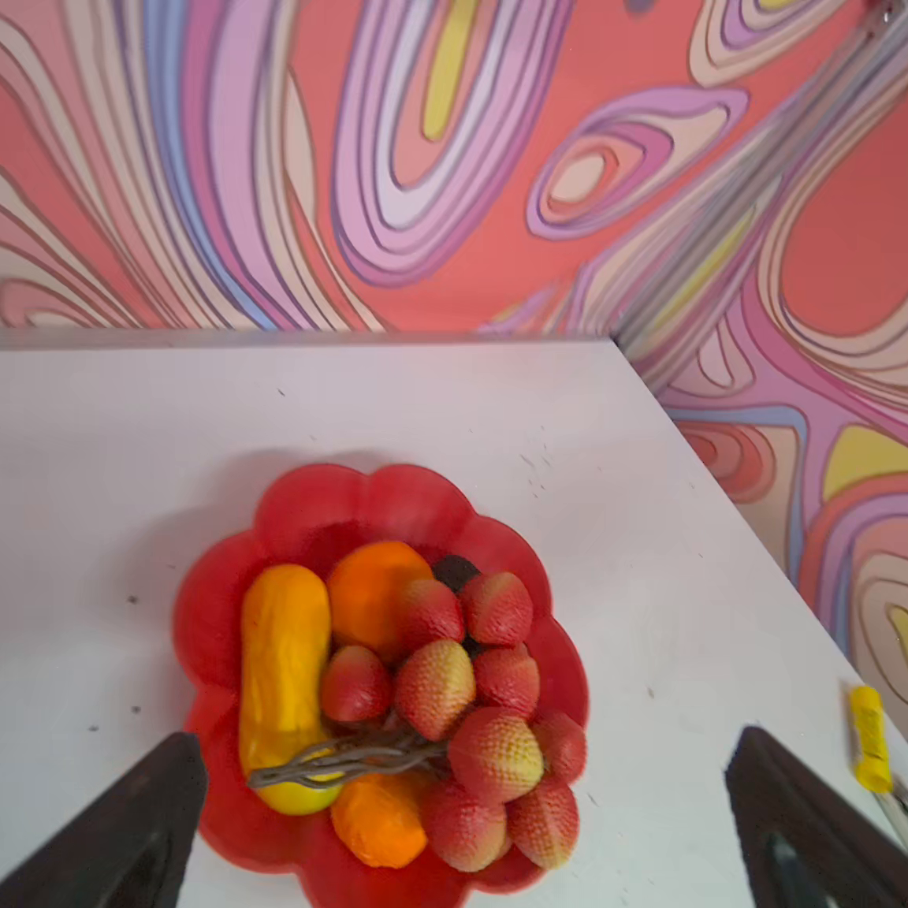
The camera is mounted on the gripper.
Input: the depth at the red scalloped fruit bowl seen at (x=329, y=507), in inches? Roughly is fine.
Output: Roughly 14 in.
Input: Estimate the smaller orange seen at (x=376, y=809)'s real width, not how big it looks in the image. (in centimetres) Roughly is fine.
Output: Roughly 5 cm.
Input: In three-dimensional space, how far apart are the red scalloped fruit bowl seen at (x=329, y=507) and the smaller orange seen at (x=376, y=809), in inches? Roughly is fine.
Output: Roughly 7 in.
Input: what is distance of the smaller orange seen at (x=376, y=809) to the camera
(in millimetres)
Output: Roughly 264 mm.
